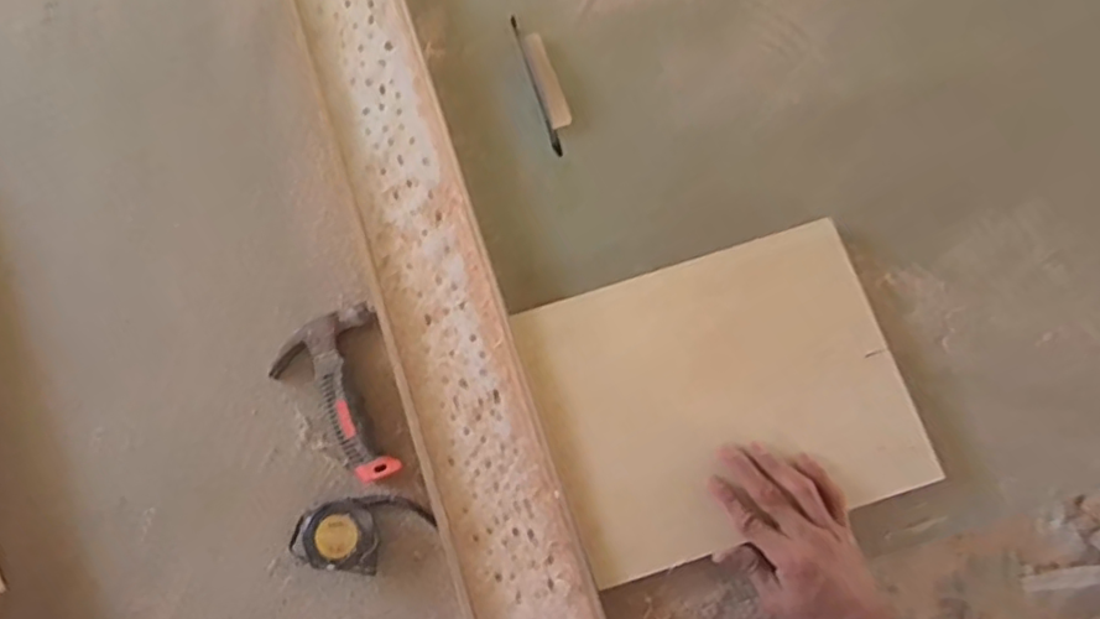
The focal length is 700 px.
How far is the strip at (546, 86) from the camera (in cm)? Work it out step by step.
Edges: (530, 32), (564, 128)
Actual span across the view: about 10.2 cm
Span in pixels = sqrt((564 - 530)^2 + (128 - 32)^2) = 102 px
Depth = focal length * actual span / span in pixels = 700 * 10.2 / 102 = 70.0 cm
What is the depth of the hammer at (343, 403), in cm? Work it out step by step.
Edges: (331, 311), (363, 483)
Actual span across the view: about 16.1 cm
Span in pixels = sqrt((363 - 331)^2 + (483 - 311)^2) = 175 px
Depth = focal length * actual span / span in pixels = 700 * 16.1 / 175 = 64.4 cm
